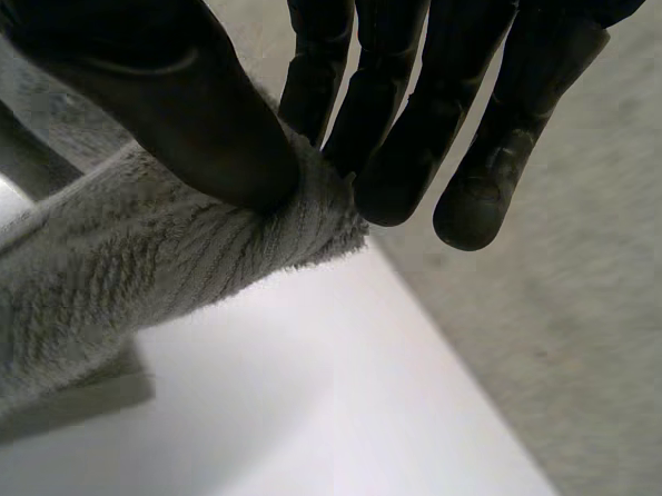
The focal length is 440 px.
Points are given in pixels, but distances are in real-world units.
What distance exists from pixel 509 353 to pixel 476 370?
0.059 meters

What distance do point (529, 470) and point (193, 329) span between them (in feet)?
1.782

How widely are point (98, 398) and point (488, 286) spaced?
1.852ft

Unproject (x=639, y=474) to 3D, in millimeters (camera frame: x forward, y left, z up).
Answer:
(598, -425, -312)

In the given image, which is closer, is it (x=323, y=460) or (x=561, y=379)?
(x=323, y=460)

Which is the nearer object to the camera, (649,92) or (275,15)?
(649,92)

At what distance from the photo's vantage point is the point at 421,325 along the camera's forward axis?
679 mm

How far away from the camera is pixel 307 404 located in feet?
1.255

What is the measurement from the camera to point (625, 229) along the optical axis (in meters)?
0.581

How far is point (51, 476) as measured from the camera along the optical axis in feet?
0.728

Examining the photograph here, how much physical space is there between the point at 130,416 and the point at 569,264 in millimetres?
584

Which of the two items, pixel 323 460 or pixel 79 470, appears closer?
pixel 79 470

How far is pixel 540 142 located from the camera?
0.623m

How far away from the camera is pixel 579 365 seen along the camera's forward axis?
0.622m

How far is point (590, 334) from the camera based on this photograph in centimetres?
61.2

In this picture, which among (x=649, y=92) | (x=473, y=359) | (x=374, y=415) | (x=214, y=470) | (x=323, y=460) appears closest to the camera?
(x=214, y=470)

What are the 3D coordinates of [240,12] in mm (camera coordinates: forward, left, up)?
(866, 179, 467)

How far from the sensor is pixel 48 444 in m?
0.229

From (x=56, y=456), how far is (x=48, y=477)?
0.035ft

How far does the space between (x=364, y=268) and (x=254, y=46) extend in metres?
0.509

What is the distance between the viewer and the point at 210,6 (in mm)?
902

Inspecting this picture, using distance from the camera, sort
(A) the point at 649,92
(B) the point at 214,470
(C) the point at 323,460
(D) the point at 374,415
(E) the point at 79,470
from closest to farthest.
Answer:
(E) the point at 79,470, (B) the point at 214,470, (C) the point at 323,460, (D) the point at 374,415, (A) the point at 649,92

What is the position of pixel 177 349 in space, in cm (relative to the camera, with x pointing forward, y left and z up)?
(32.5, 11.4, -7.6)
